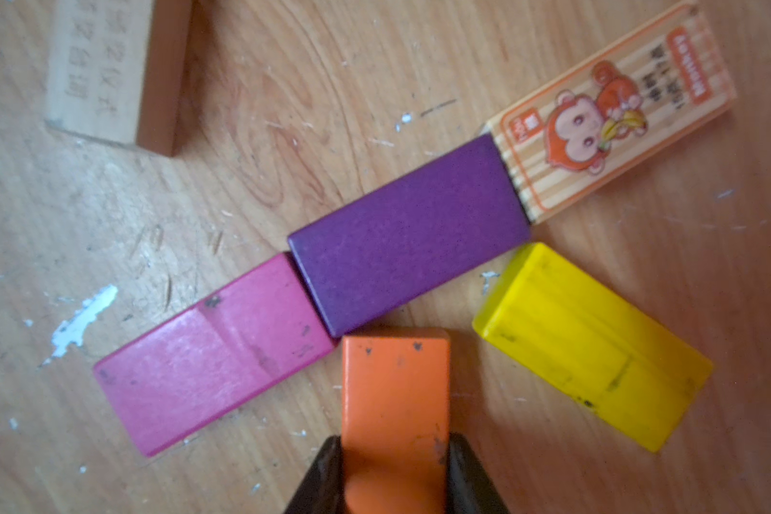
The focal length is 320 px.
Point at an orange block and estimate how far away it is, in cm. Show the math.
Position in the image: (397, 362)
Edge pixels: (342, 446), (447, 447)
Size in pixels = √((447 - 342)² + (447 - 446)²) = 105 px
True size ≈ 2.7 cm
Depth = focal length × true size / size in pixels = 320 × 2.7 / 105 = 8.2 cm
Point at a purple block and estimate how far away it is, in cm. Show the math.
Position in the image: (442, 219)
Edge pixels: (309, 288), (512, 184)
Size in pixels = √((512 - 309)² + (288 - 184)²) = 228 px
True size ≈ 6.0 cm
Depth = focal length × true size / size in pixels = 320 × 6.0 / 228 = 8.4 cm
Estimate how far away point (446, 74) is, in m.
0.10
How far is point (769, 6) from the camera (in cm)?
9.7
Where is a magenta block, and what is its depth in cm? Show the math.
Position in the image: (249, 335)
Edge pixels: (116, 412), (309, 300)
Size in pixels = √((309 - 116)² + (412 - 300)²) = 223 px
True size ≈ 6.1 cm
Depth = focal length × true size / size in pixels = 320 × 6.1 / 223 = 8.8 cm
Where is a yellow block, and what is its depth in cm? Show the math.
Position in the image: (551, 315)
Edge pixels: (562, 390), (623, 300)
Size in pixels = √((623 - 562)² + (390 - 300)²) = 109 px
True size ≈ 2.9 cm
Depth = focal length × true size / size in pixels = 320 × 2.9 / 109 = 8.5 cm
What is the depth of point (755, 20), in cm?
9.8
